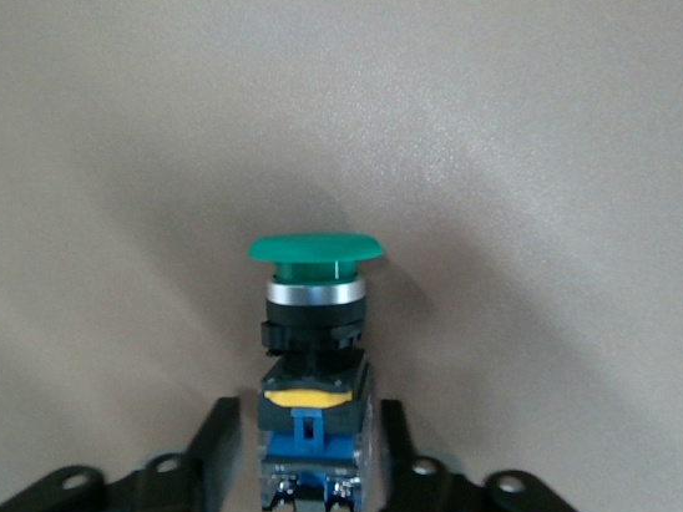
Relative to the camera, pixel 268,334 sits at a depth of 13.6 cm.
In camera coordinates, pixel 143,76 has a depth of 16.2 cm.
Between pixel 87,333 and pixel 504,44, the one lying at greater depth is pixel 87,333.
Pixel 11,94 has a depth from the camera of 16.9 cm.
The segment joining pixel 504,44 and pixel 161,120 has a length of 11.4 cm.
As far as I can tell, pixel 161,120 is 16.3 cm from the camera.
Looking through the camera, pixel 197,71 is about 16.0 cm away.
